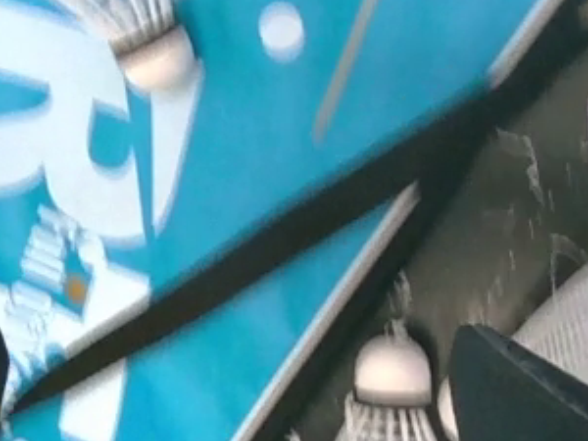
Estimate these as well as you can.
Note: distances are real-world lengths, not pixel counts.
line length the spot at pixel (316, 132) to the spot at pixel (392, 273) = 5.8 cm
depth at the spot at pixel (524, 18) = 26.7 cm
camera range to the spot at pixel (494, 10) = 27.1 cm
the spot at pixel (316, 132) depth estimate = 29.9 cm
camera-to-spot at pixel (416, 8) distance = 28.0 cm
the spot at pixel (392, 273) distance from lens = 31.0 cm
the spot at pixel (336, 218) camera distance = 29.9 cm
the spot at pixel (75, 134) depth from viewpoint = 33.0 cm
